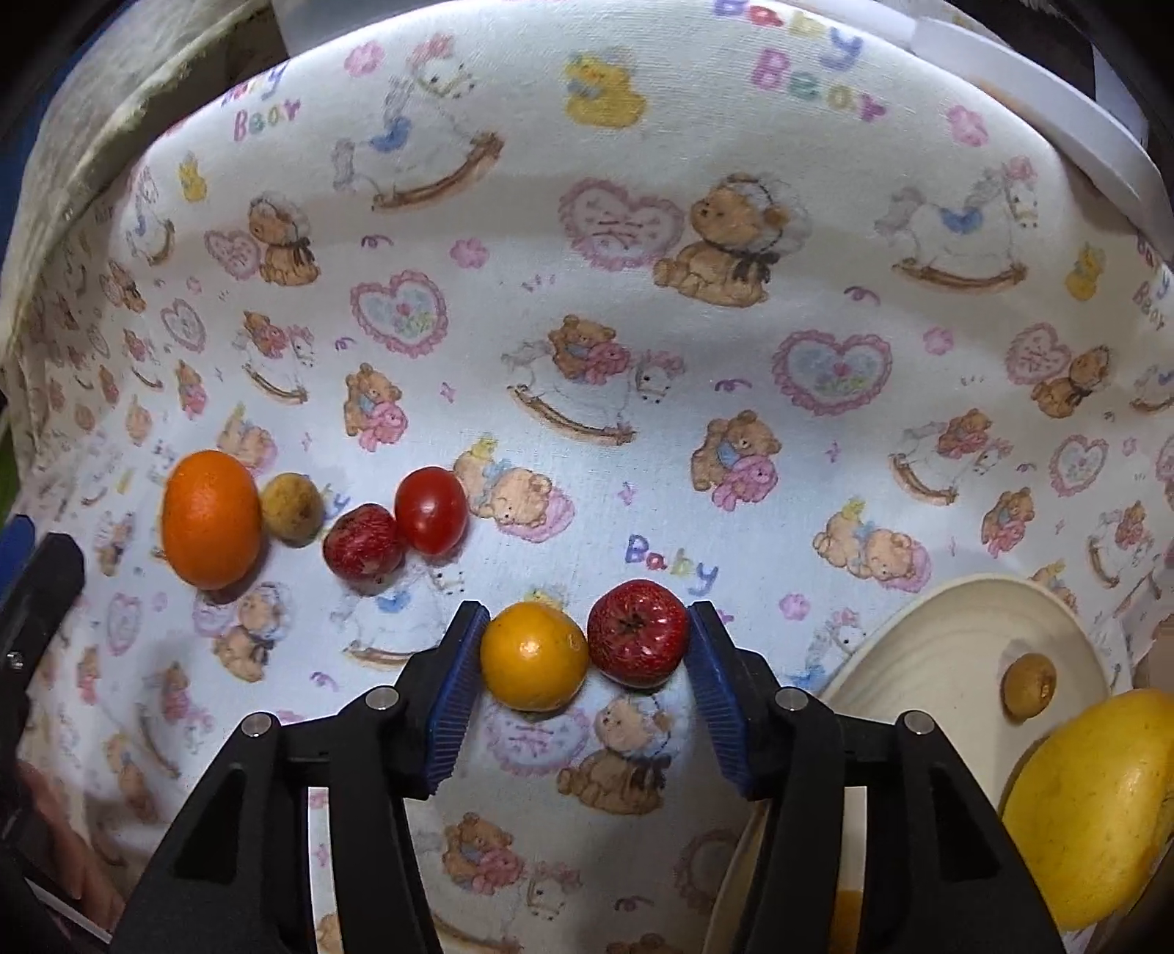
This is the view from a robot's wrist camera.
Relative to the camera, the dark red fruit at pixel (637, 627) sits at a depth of 10.8 centimetres.
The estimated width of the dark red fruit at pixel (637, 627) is 2.6 centimetres.
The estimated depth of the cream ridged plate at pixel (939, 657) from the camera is 10.9 centimetres.
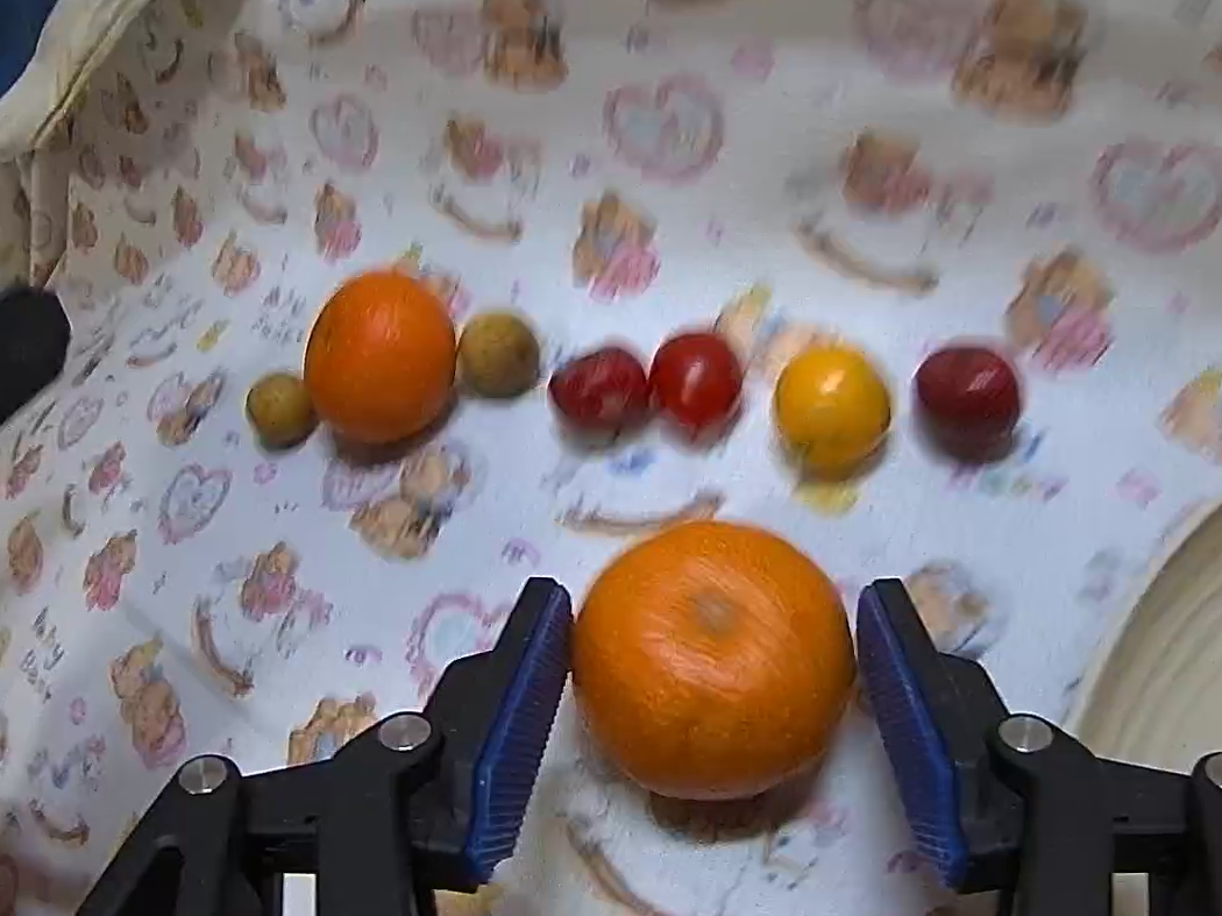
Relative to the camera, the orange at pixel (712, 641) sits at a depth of 10.5 centimetres.
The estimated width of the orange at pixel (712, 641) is 4.6 centimetres.
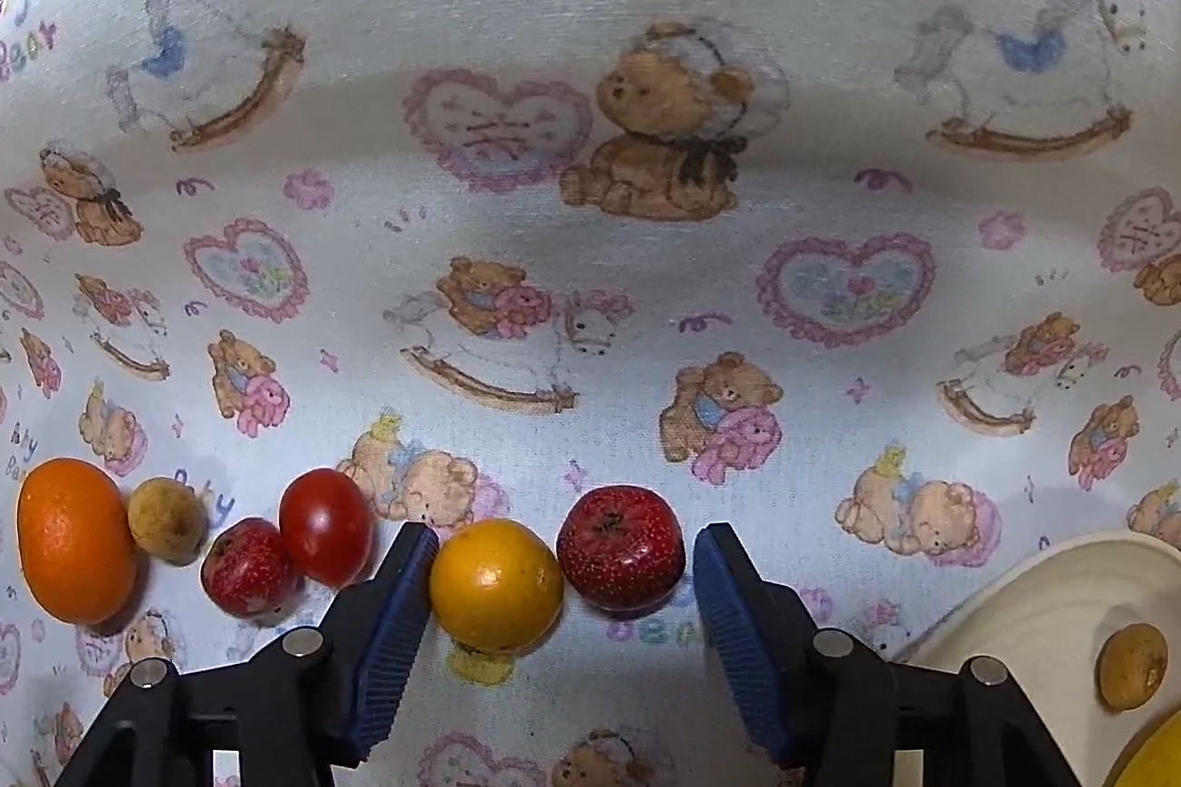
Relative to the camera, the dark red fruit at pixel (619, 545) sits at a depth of 10.9 centimetres.
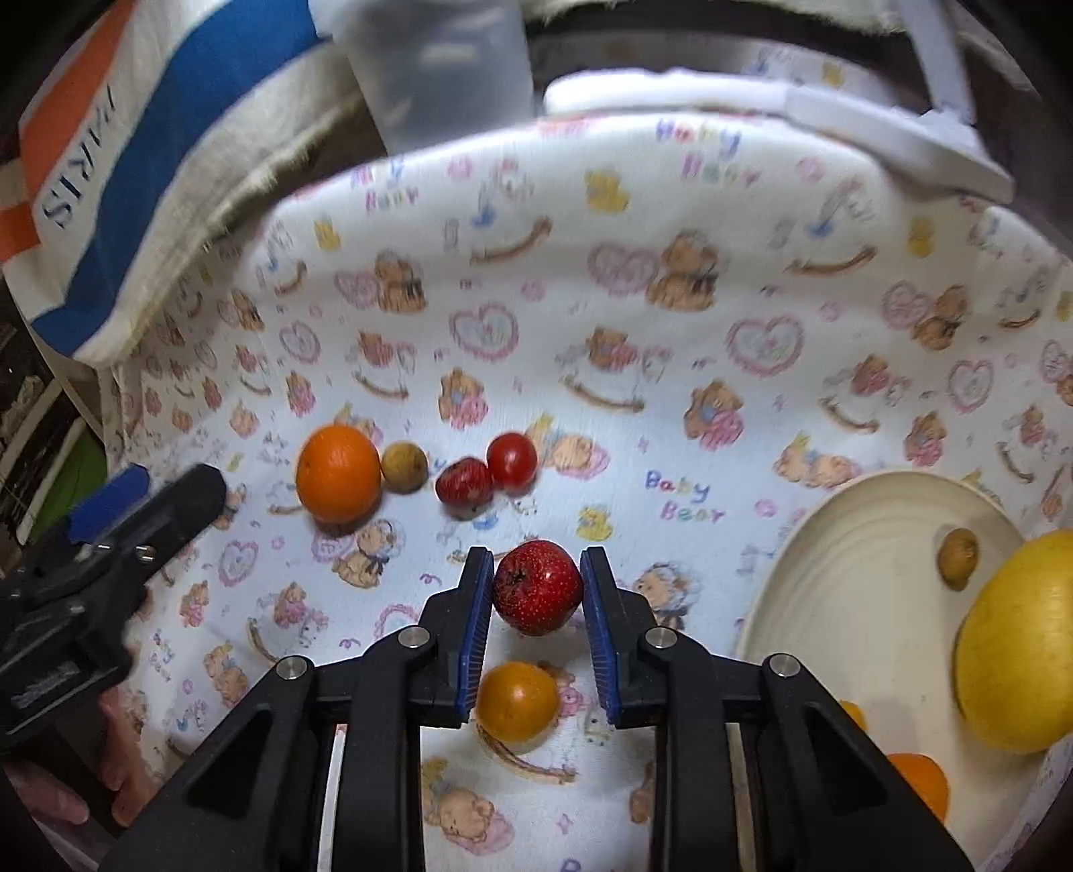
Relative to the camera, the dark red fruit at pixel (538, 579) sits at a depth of 11.0 centimetres.
